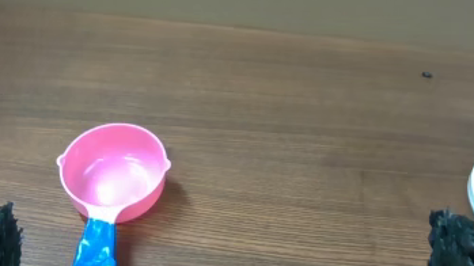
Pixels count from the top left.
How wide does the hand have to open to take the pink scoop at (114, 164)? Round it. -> 0.07 meters or so.
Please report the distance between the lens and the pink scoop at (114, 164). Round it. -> It's 0.33 meters away.
